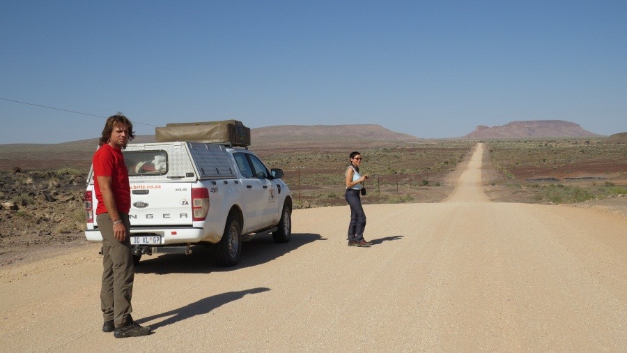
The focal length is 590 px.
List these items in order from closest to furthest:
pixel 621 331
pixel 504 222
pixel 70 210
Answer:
pixel 621 331 < pixel 504 222 < pixel 70 210

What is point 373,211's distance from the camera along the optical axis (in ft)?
63.1

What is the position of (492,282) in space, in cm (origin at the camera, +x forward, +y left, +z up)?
(777, -236, -139)

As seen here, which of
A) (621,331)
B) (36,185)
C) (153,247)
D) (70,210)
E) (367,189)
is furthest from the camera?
(367,189)

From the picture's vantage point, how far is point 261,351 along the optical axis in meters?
5.09

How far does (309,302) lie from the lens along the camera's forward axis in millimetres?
6809

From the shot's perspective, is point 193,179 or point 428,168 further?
point 428,168

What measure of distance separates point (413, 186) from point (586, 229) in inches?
1192

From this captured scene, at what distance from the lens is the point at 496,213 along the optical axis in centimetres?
1733

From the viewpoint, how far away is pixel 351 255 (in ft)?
33.6

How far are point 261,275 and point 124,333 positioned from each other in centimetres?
315

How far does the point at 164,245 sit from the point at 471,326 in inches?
184

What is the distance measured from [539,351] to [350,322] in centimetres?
181

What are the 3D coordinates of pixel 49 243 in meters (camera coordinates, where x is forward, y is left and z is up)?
(14.13, 6.34, -1.60)

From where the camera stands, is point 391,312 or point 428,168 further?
point 428,168

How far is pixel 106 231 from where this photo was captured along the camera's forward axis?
5.66 meters

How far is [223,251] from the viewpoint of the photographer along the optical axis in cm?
915

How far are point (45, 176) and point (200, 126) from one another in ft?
70.3

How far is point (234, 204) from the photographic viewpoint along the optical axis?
958 cm

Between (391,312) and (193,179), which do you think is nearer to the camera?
(391,312)

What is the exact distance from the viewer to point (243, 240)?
33.4 feet

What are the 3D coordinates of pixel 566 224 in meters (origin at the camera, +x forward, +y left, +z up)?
(14.32, -6.15, -1.18)

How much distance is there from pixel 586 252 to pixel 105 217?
26.9 ft
